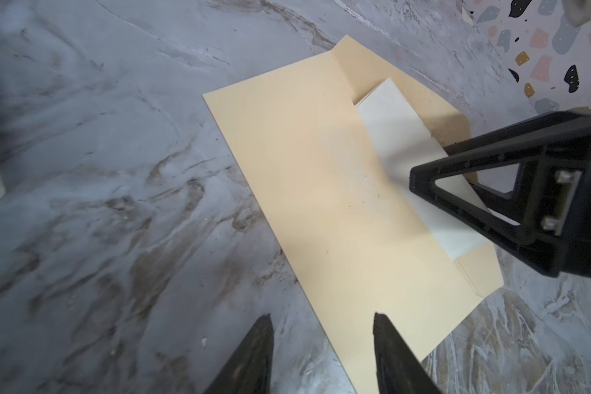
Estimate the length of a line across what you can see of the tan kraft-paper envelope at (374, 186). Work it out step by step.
Actual size ≈ 25.1 cm
Opposite edges: (308, 58), (450, 332)
Apparent size = sqrt((450 - 308)^2 + (332 - 58)^2) = 309 px
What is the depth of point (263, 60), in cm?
19.8
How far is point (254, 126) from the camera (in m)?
0.17
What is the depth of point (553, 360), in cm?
21.6
